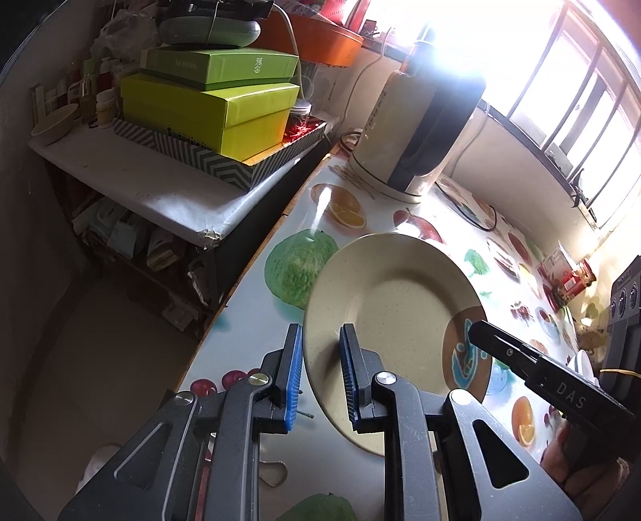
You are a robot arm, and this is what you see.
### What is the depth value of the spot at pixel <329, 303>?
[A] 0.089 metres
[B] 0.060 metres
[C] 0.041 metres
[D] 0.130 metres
D

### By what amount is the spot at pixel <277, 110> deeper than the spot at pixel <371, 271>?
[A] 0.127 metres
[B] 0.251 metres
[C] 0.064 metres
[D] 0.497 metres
A

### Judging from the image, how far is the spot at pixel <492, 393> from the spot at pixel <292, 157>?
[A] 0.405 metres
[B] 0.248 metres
A

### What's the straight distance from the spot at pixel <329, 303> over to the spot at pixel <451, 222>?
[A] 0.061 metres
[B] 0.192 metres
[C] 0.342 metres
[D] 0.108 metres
C

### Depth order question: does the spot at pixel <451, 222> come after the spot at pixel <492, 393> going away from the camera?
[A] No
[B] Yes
B

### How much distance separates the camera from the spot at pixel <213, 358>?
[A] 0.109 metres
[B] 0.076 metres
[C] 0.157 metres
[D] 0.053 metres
C

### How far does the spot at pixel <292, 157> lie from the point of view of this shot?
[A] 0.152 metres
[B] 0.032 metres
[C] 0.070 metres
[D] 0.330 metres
D

